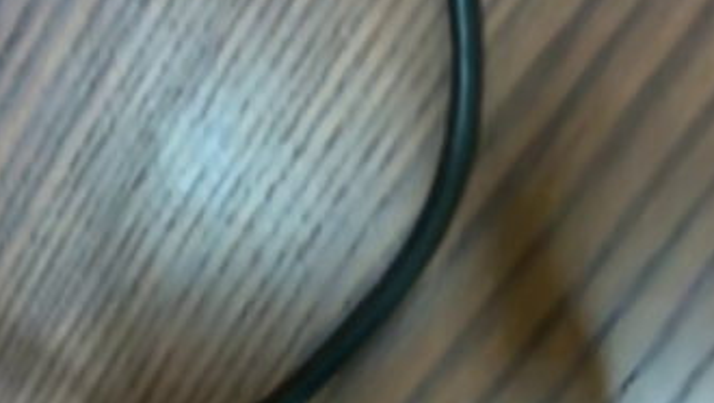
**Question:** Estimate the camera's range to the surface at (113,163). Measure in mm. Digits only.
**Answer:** 118

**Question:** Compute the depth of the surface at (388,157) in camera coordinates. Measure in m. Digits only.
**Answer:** 0.115

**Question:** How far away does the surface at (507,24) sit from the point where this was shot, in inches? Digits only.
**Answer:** 4.4

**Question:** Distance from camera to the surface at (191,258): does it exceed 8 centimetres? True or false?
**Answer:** true

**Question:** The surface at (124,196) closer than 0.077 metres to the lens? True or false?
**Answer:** false

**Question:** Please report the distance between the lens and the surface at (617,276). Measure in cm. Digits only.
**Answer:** 11.4

